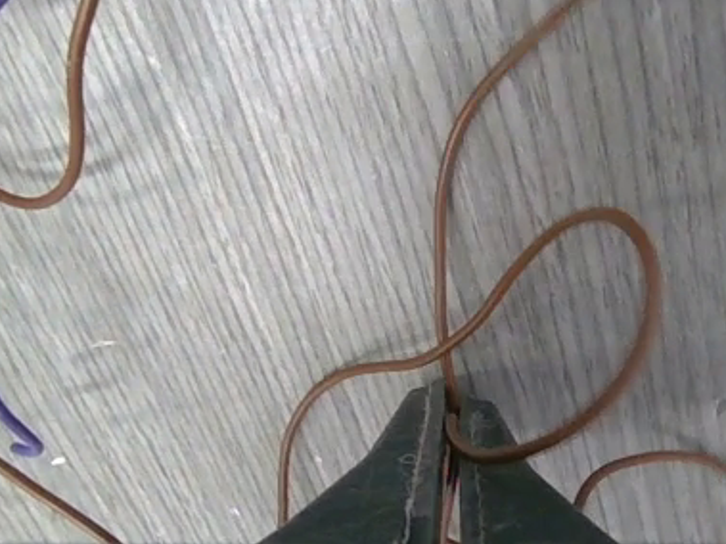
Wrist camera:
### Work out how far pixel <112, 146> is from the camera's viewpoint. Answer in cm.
14.1 cm.

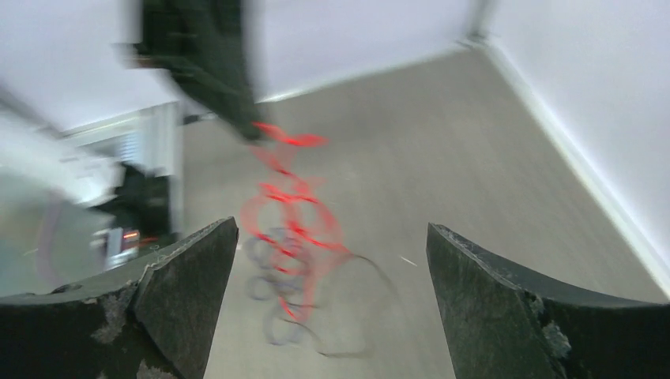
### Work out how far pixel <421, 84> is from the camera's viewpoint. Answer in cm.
72.9 cm.

